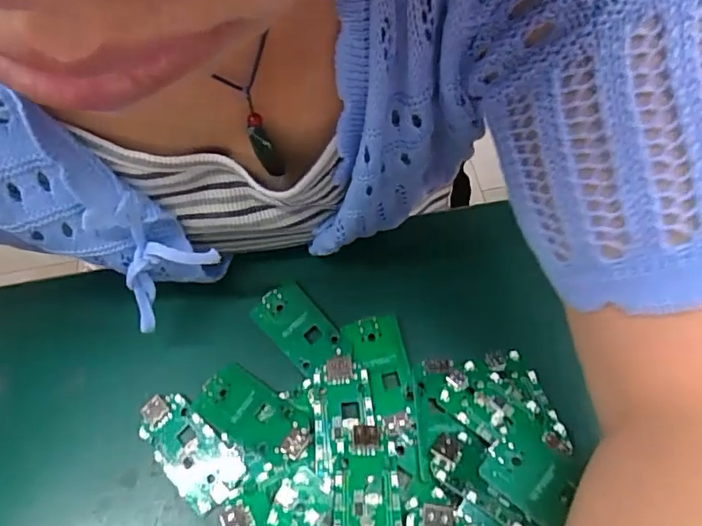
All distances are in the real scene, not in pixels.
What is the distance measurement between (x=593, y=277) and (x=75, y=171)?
0.198m

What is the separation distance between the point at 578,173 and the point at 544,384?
15.6 centimetres

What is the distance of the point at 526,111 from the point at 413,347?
0.531 ft

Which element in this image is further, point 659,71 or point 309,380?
point 309,380

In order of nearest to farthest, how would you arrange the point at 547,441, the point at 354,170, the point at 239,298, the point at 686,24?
the point at 686,24
the point at 354,170
the point at 547,441
the point at 239,298

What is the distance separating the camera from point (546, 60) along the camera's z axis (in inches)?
6.39

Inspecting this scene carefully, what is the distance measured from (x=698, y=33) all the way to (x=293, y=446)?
0.234 m

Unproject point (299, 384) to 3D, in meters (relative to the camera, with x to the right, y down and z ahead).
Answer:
(-0.028, 0.065, 0.298)

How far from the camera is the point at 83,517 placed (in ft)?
0.909

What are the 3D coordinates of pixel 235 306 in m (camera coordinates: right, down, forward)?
(-0.067, 0.025, 0.319)

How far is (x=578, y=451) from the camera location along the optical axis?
269mm

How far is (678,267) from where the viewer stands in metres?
0.162

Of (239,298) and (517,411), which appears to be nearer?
(517,411)

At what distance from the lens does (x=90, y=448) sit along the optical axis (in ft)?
0.966

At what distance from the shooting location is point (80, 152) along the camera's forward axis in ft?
0.728

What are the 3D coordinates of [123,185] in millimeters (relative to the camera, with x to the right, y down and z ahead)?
(-101, -34, 239)

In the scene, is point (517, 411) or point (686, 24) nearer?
point (686, 24)

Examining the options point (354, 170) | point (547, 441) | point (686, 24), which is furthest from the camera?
point (547, 441)

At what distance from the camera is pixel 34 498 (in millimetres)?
285

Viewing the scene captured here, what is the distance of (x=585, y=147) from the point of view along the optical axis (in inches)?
6.43

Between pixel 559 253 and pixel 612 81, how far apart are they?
0.055 meters

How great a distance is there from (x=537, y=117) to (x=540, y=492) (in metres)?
0.172

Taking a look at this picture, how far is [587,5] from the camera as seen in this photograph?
0.501 ft
